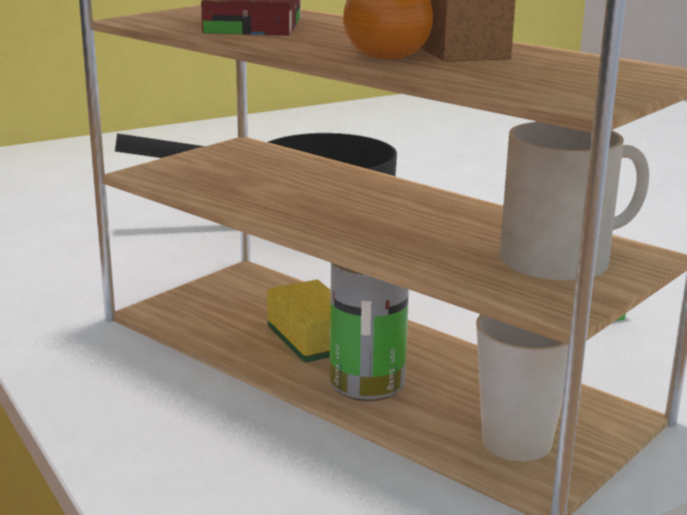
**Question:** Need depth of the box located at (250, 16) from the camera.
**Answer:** 862 millimetres

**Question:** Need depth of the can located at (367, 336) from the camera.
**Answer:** 848 millimetres

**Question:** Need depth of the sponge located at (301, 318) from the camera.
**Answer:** 931 millimetres

